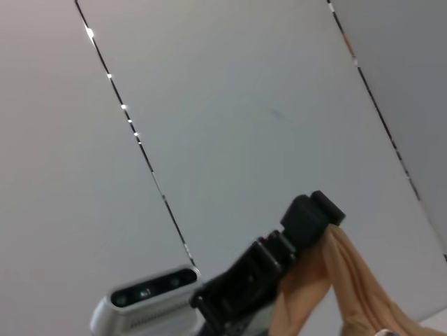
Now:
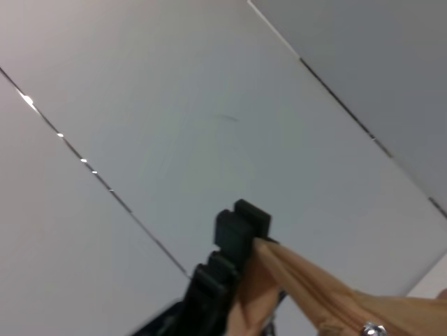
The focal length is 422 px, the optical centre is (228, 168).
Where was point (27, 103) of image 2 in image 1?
[88, 36]
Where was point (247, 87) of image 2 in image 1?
[302, 87]
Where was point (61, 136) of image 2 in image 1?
[110, 77]
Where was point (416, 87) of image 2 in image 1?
out of view
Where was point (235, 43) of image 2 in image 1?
[303, 41]
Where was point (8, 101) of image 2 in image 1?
[71, 28]
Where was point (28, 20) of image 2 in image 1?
out of view
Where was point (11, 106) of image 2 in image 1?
[73, 33]
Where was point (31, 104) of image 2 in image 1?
[91, 38]
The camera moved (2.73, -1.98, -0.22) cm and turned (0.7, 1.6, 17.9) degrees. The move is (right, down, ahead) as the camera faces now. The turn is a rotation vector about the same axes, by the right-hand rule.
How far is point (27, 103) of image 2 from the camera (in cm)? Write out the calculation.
In image 1: (88, 36)
Lens distortion: small
Corrected for the turn = (88, 36) rotated by (-0.7, -1.6, -17.9) degrees = (42, 92)
Parallax in x = 42 - 27 = 15 px
Pixels from centre = 42 - 228 = -186 px
Depth = (focal length × move right - pixels from centre × move ahead) / parallax = (422 × 2.73 - (-186) × (-0.22)) / 15 = (1152.06 - 40.92) / 15 = 1111.14 / 15 = 74.1 cm
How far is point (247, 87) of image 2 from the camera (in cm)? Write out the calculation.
In image 1: (302, 87)
Lens distortion: small
Corrected for the turn = (302, 87) rotated by (-0.7, -1.6, -17.9) degrees = (262, 76)
Parallax in x = 262 - 247 = 15 px
Pixels from centre = 262 - 228 = 34 px
Depth = (focal length × move right - pixels from centre × move ahead) / parallax = (422 × 2.73 - 34 × (-0.22)) / 15 = (1152.06 - (-7.48)) / 15 = 1159.54 / 15 = 77.3 cm
